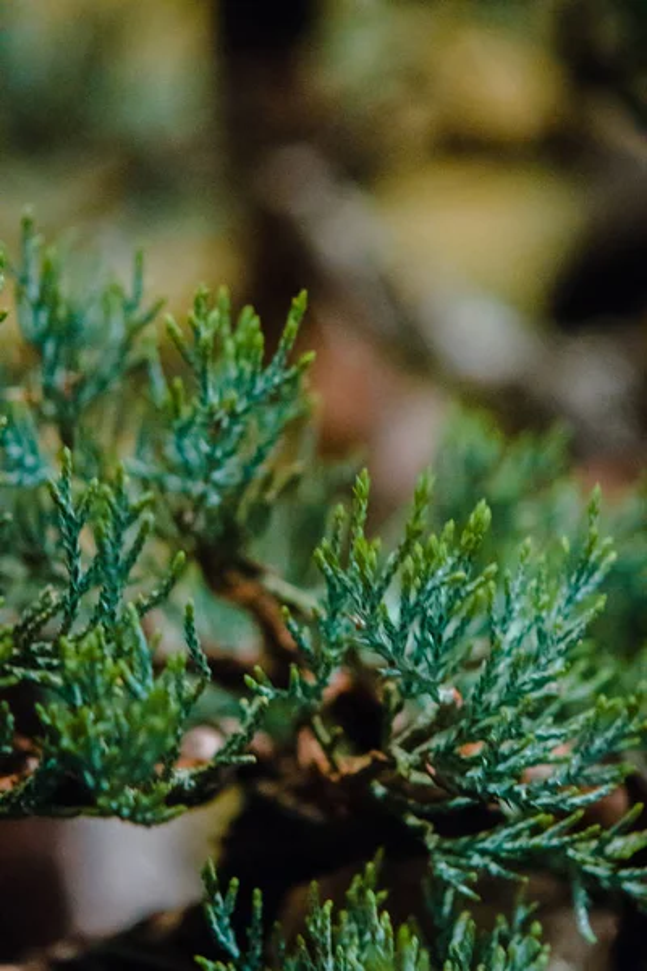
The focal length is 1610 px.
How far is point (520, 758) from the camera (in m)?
0.280
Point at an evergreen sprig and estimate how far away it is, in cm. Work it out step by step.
Location: (222, 423)
Opposite edges: (202, 555), (245, 309)
Apparent size = sqrt((245 - 202)^2 + (555 - 309)^2) = 250 px
Physical size ≈ 5.0 cm
Distance = focal length * physical size / apparent size = 1610 * 5.0 / 250 = 32.2 cm
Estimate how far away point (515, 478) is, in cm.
39.1
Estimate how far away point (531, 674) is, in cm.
28.3
